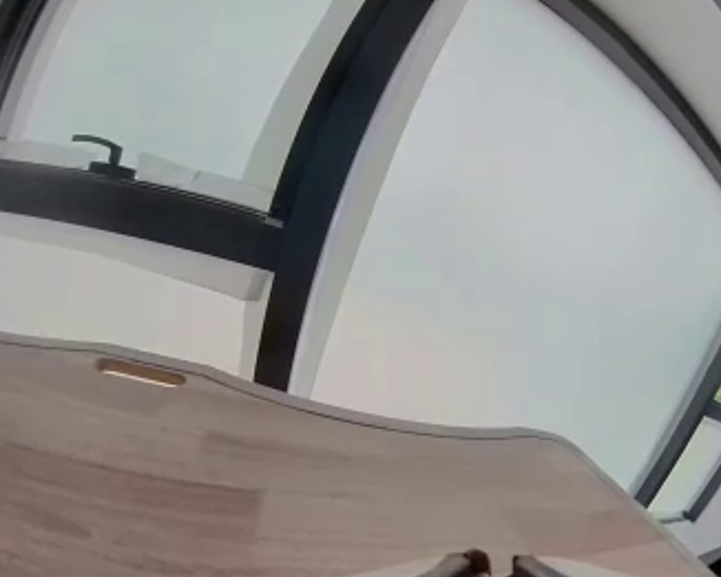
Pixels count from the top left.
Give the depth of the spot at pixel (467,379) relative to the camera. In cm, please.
87.2 cm

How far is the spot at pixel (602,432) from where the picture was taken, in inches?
37.0 in

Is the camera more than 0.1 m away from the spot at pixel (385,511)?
yes

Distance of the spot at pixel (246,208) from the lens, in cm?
73.1 cm

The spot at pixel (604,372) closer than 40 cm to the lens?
no

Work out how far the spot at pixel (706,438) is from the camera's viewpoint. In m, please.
1.039 m

